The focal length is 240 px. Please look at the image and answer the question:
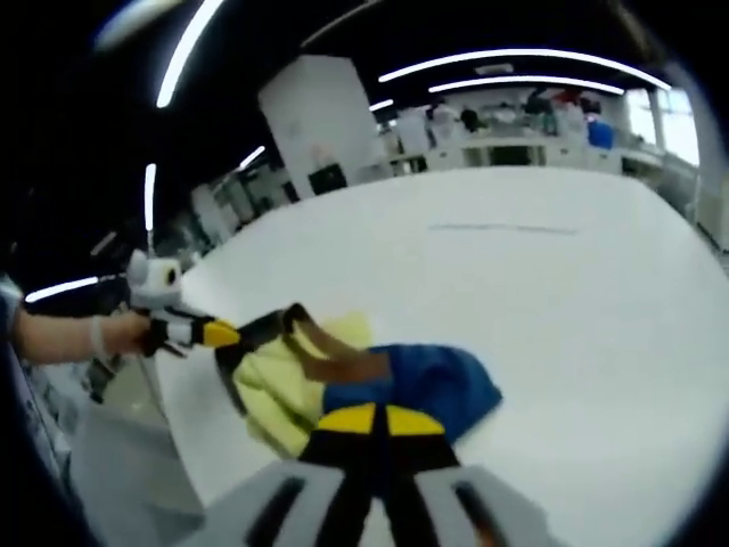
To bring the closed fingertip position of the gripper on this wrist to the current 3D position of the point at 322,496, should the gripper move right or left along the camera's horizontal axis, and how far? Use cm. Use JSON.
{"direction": "left", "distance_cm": 2.5}

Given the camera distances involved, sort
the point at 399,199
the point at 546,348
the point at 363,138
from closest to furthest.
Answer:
1. the point at 546,348
2. the point at 399,199
3. the point at 363,138

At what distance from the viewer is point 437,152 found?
1934 mm

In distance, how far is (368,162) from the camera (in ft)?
8.341

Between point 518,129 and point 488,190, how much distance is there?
3.301 metres

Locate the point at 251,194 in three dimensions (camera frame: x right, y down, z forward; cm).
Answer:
(-286.5, -232.9, 461.2)

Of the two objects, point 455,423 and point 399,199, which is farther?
point 399,199

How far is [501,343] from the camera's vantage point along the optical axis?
0.205 metres

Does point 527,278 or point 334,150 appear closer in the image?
point 527,278

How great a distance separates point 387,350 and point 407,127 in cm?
246.1

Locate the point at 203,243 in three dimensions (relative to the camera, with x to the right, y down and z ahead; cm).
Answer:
(-392.1, -119.2, 432.4)

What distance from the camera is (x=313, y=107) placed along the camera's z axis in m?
2.199

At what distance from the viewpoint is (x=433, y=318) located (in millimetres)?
264

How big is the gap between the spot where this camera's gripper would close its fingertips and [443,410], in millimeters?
55

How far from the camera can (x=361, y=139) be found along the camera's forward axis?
2.671 m

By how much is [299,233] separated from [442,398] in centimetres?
74.4

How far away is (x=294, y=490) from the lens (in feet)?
0.153

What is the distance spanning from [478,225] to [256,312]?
0.448 metres

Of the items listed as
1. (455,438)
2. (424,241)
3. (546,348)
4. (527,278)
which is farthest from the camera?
(424,241)

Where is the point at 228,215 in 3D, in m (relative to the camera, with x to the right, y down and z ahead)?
(-3.433, -1.856, 4.591)

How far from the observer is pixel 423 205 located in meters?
0.592

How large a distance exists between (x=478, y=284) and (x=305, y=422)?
0.809ft

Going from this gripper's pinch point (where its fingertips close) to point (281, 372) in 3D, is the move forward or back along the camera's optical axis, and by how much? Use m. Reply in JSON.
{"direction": "forward", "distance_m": 0.063}

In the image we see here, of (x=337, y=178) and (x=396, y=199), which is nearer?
(x=396, y=199)

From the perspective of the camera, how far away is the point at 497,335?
8.43 inches

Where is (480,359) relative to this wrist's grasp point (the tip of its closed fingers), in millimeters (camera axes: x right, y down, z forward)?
(85, 4, 74)

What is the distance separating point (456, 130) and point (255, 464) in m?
2.564
